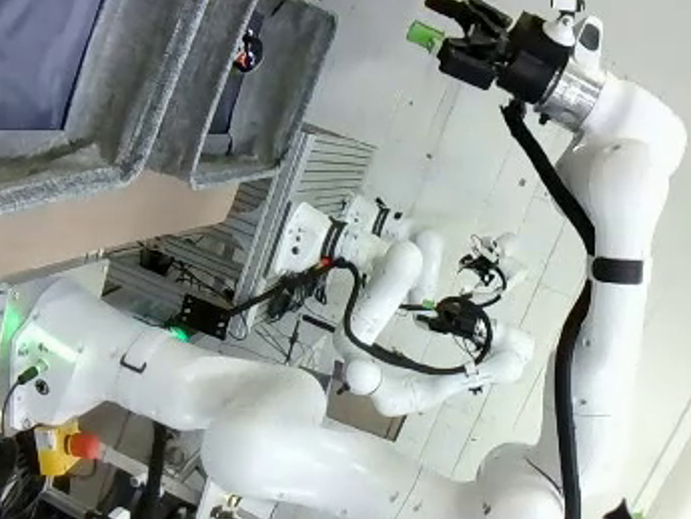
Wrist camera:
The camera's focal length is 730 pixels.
Give me the range from the camera to the surface at (351, 221).
=> approx. 231.1 cm
Depth reading at the surface at (107, 319)?
=> approx. 90.0 cm
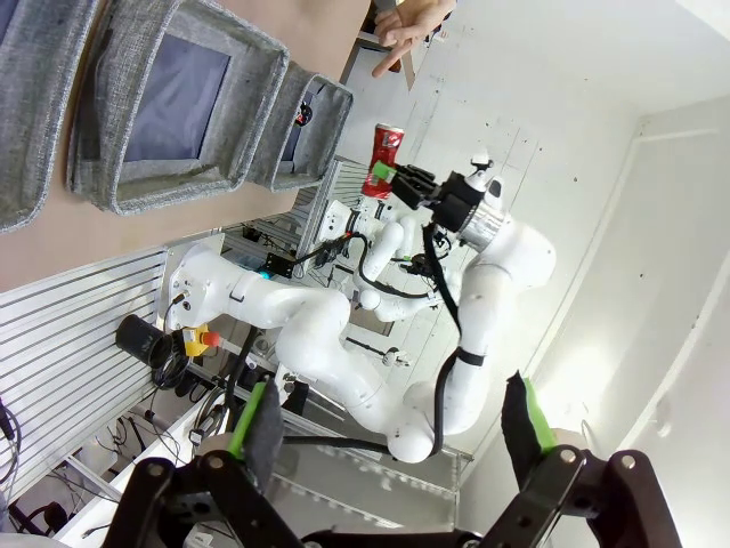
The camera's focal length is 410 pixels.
Give me the range from the camera to the surface at (19, 303).
=> approx. 45.2 cm
Depth reading at the surface at (290, 470)?
=> approx. 303.1 cm
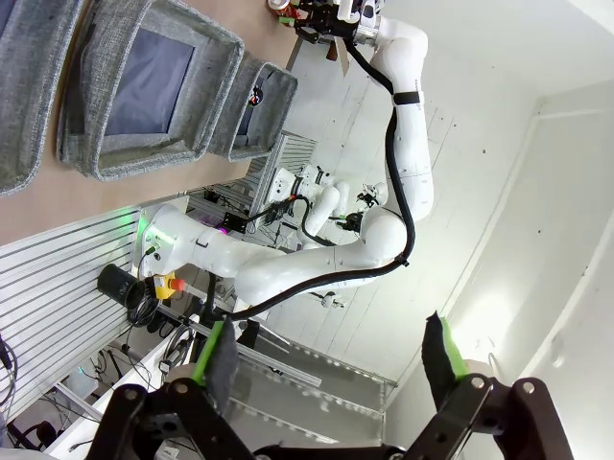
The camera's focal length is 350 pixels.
Give me the range from the camera to the surface at (195, 279).
=> approx. 342.8 cm
Depth reading at the surface at (320, 369)?
=> approx. 368.8 cm
